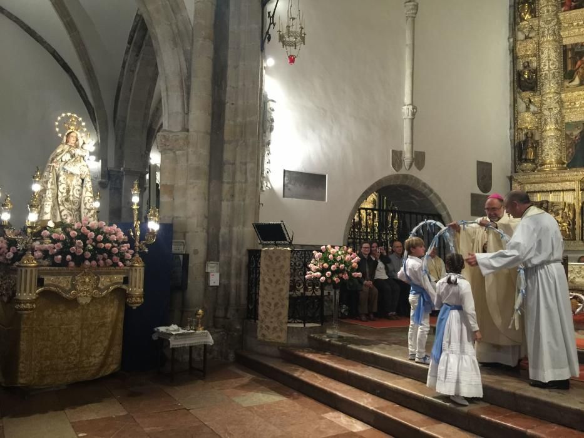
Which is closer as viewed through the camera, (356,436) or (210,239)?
(356,436)

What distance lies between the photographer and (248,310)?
8.52 m

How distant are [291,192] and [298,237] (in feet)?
2.86

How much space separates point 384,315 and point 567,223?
564 cm

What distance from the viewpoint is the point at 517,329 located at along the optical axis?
5020 mm

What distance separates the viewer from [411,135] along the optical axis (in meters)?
11.6

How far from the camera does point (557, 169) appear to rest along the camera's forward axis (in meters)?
12.6

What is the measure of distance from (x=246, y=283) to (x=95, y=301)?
2709 mm

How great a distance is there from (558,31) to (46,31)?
12704 millimetres

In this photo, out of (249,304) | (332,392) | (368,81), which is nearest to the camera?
(332,392)

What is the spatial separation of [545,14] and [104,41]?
1101 centimetres

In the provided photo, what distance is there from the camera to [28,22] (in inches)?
506

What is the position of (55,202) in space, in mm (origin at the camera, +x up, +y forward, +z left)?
(224, 7012, 3189)

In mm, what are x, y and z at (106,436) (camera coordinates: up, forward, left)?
(-1969, 4711, 1683)

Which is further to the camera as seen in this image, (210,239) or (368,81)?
(368,81)

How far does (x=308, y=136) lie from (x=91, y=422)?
21.7 feet

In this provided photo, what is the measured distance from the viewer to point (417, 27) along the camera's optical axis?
472 inches

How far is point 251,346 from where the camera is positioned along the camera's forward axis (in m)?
8.21

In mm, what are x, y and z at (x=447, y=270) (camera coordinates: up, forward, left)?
(-480, 4832, -1447)

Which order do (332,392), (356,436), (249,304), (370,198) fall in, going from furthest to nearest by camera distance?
(370,198) > (249,304) > (332,392) > (356,436)

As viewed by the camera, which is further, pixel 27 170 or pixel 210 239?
pixel 27 170

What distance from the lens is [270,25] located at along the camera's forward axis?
9.36 meters

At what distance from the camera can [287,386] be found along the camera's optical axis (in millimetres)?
6691
